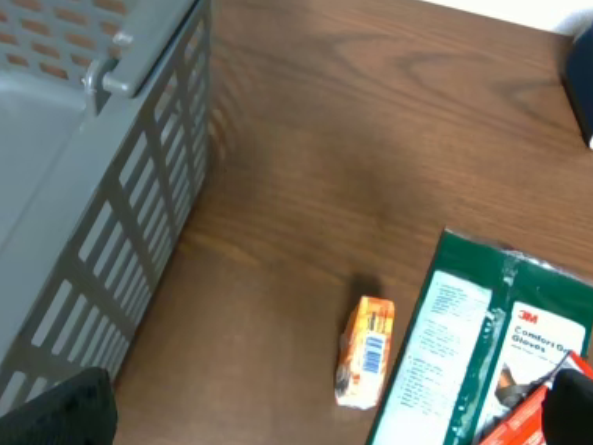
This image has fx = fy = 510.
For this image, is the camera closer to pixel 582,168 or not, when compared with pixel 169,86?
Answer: No
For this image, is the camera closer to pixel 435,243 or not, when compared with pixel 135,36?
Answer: No
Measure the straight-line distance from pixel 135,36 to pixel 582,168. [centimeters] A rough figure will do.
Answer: 47
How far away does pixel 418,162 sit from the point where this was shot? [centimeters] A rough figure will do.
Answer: 49
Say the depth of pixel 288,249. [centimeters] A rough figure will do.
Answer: 44
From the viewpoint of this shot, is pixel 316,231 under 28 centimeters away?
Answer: No
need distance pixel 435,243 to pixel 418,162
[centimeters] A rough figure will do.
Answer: 8
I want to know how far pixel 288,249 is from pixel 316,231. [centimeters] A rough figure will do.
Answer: 3
